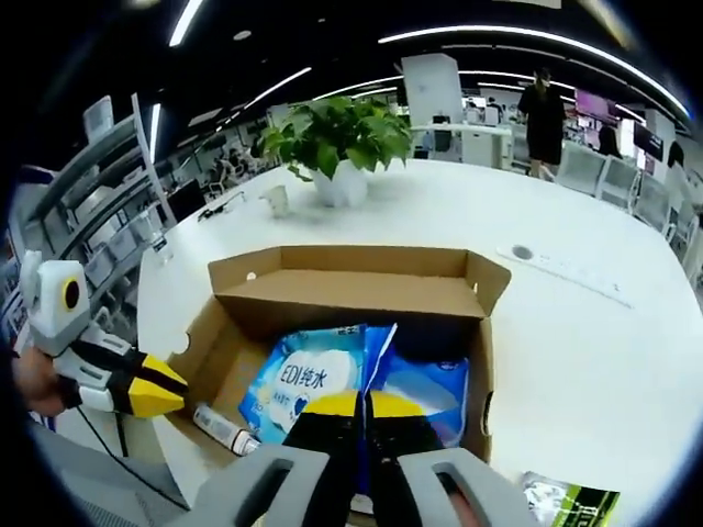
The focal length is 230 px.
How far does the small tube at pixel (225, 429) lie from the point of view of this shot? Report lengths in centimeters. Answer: 16.8 centimeters.
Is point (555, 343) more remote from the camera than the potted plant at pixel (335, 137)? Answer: No.
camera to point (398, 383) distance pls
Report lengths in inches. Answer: 6.4 inches.
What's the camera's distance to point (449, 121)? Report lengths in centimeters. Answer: 380.3 centimeters.
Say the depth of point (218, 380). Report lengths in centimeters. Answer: 22.6 centimeters.
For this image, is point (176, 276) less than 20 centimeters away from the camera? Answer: No.
